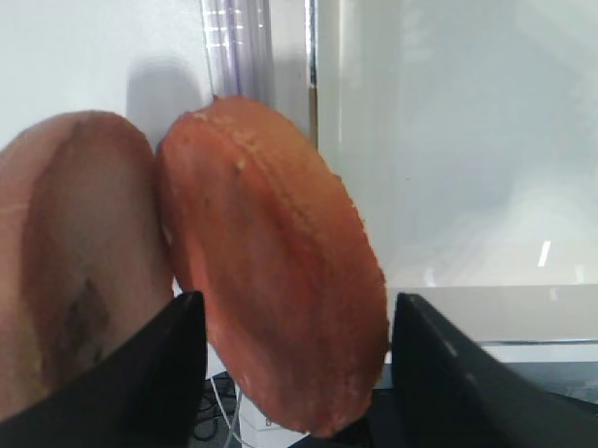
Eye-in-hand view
1. I'd like the distance from the camera to the surface at column 437, row 157. No need to be exact.
Maybe 17 centimetres.
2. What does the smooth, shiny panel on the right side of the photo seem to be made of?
Glass or clear plastic
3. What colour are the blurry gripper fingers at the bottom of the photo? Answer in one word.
Black
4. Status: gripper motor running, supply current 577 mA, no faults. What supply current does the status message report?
The supply current is 577 mA.
5. Which of the surface at column 544, row 247 and the spot seen at column 266, row 281 is the camera farther from?
It's the surface at column 544, row 247.
6. What distance separates the surface at column 164, row 210 from the camera? No need to be exact.
It's 15 centimetres away.
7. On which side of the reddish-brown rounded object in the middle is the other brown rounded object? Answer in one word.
Left
